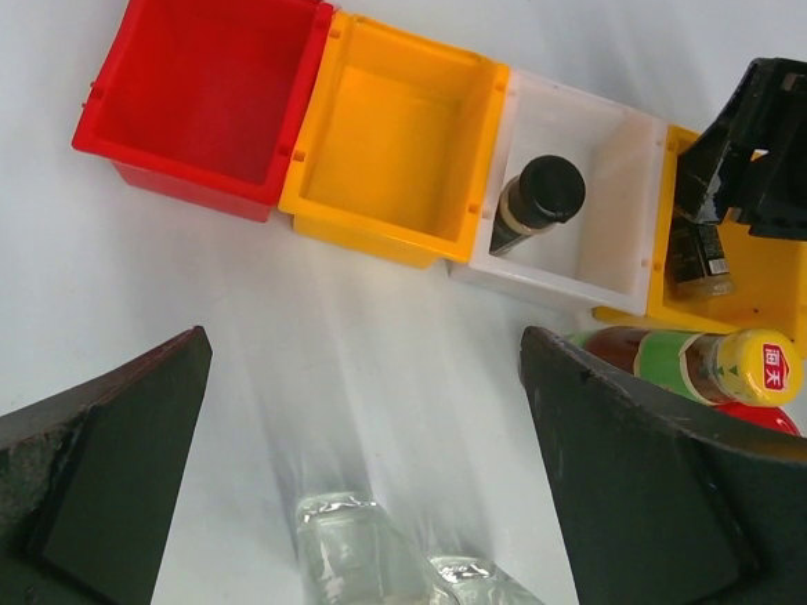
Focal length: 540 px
Q1. What's the lateral misalignment of the white bin at (x=590, y=263) relative to the jaws in centimetres?
A1. Looks like 16.8 cm to the right.

Q2. What's the lateral misalignment of the dark bottle at (x=547, y=194) relative to the jaws in centimetres?
A2. Looks like 10.6 cm to the right.

Q3. What's the lateral misalignment of the sauce bottle at (x=749, y=366) relative to the jaws in centimetres?
A3. Looks like 15.9 cm to the right.

